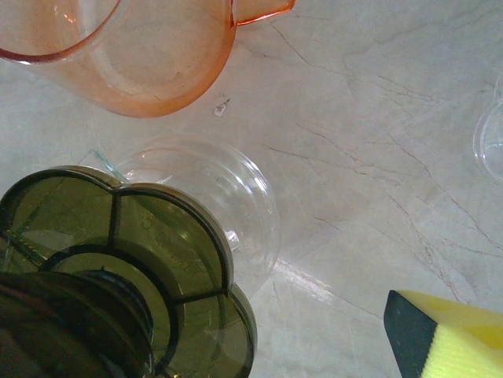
To line the gripper up with the curved handle, it should move 0 cm left and 8 cm up.
In camera coordinates, the curved handle has a depth of 16 cm.
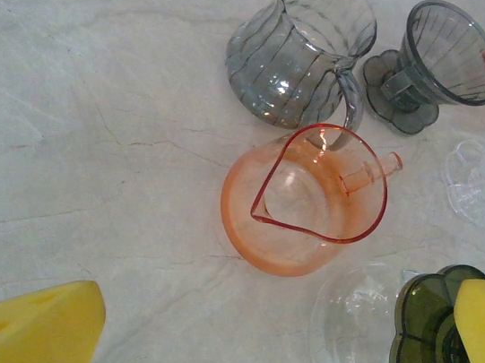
To line the gripper up with the pitcher at pixel (x=292, y=57), it should move 1 cm right and 3 cm up.
In camera coordinates, the pitcher at pixel (x=292, y=57) has a depth of 24 cm.
